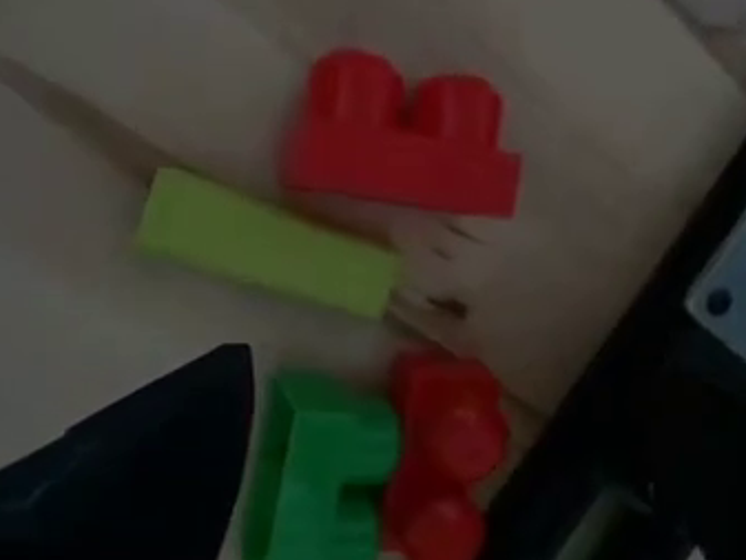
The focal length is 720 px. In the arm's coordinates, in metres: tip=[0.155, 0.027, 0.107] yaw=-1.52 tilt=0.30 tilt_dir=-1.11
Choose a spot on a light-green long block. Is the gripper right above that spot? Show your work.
Light-green long block: pixel (209, 226)
Spot straight below the gripper: (326, 227)
Offset right in the picture ≈ -0.033 m
Offset up in the picture ≈ 0.002 m
Picture right, in the arm's axes = (cos(yaw), sin(yaw)) = (cos(-1.52), sin(-1.52)) = (0.051, -0.999)
Picture up, in the arm's axes = (-sin(yaw), cos(yaw)) = (0.999, 0.051)
Move = offset right × picture right + offset up × picture up = -0.033 × (0.051, -0.999) + 0.002 × (0.999, 0.051) = (0.000, 0.033) m
Target = tip + move = (0.155, 0.027) + (0.000, 0.033) = (0.155, 0.060) m
Length of the move = √(0.000² + 0.033²) = 0.033 m
Lined up (within 0.02 m)? 0.033 ≥ 0.02, so no
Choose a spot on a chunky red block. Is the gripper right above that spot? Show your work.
Chunky red block: pixel (375, 149)
Spot straight below the gripper: (326, 227)
Offset right in the picture ≈ 0.011 m
Offset up in the picture ≈ 0.023 m
Picture right, in the arm's axes = (cos(yaw), sin(yaw)) = (cos(-1.52), sin(-1.52)) = (0.051, -0.999)
Picture up, in the arm's axes = (-sin(yaw), cos(yaw)) = (0.999, 0.051)
Move = offset right × picture right + offset up × picture up = 0.011 × (0.051, -0.999) + 0.023 × (0.999, 0.051) = (0.024, -0.010) m
Target = tip + move = (0.155, 0.027) + (0.024, -0.010) = (0.179, 0.017) m
Length of the move = √(0.024² + (-0.010)²) = 0.026 m
Lined up (within 0.02 m)? 0.026 ≥ 0.02, so no
